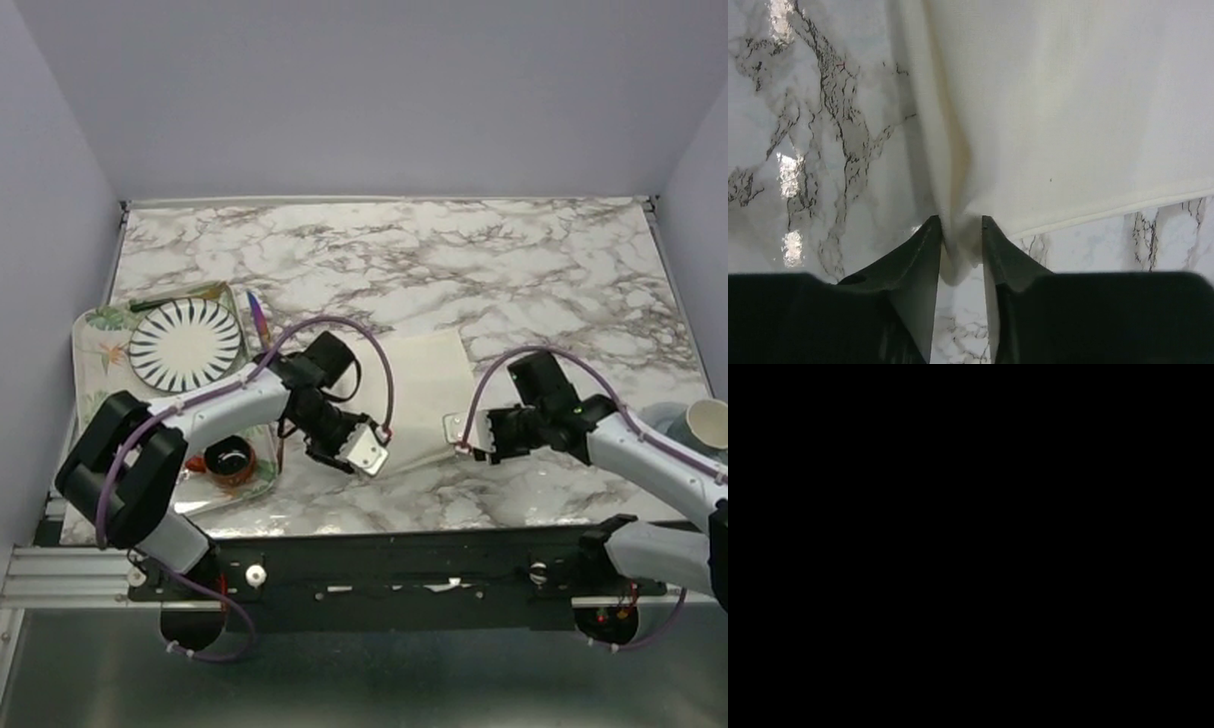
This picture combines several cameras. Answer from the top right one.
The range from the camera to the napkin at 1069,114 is 0.175 metres.
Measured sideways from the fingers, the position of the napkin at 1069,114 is 0.063 metres right.
